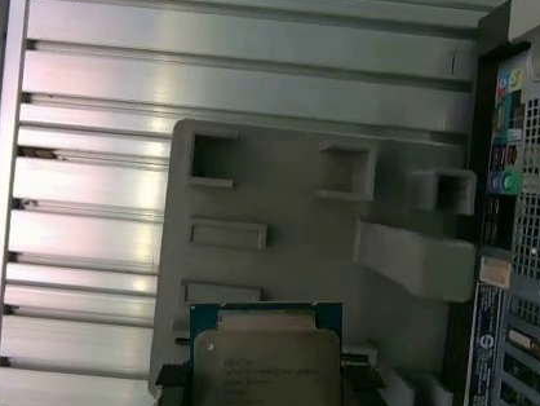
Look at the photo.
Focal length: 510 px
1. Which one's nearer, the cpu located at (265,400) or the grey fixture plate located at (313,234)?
The cpu, it seems.
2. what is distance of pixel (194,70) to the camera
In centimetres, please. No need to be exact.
Maybe 37 centimeters.
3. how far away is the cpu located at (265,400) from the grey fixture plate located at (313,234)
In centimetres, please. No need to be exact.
Somewhere around 24 centimeters.
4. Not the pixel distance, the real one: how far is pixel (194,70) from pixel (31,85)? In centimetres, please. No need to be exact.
About 12 centimeters apart.
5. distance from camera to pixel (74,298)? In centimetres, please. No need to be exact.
It's 37 centimeters away.
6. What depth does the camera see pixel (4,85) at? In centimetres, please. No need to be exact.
Pixel (4,85) sits about 36 centimeters away.
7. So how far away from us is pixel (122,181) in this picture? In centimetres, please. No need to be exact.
Estimated at 37 centimeters.
